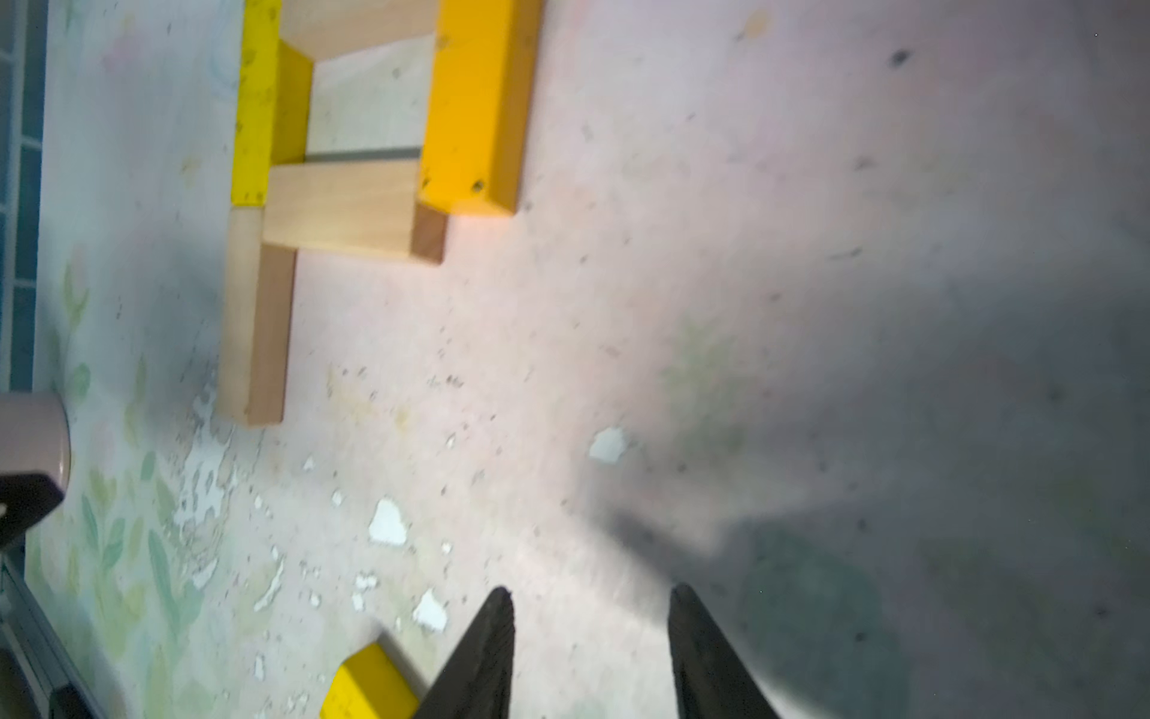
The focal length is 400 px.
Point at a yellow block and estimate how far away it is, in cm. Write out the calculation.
Position in the image: (485, 33)
Edges: (429, 99), (528, 111)
Size in pixels = √((528 - 429)² + (111 - 99)²) = 100 px
Actual size ≈ 3.1 cm
Depth = focal length × actual size / size in pixels = 400 × 3.1 / 100 = 12.4 cm
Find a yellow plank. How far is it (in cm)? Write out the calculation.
Position in the image: (273, 100)
Edges: (238, 101), (308, 106)
Size in pixels = √((308 - 238)² + (106 - 101)²) = 70 px
Actual size ≈ 3.2 cm
Depth = focal length × actual size / size in pixels = 400 × 3.2 / 70 = 18.3 cm
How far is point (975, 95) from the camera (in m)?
0.082
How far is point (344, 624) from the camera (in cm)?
17.4
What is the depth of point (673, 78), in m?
0.109
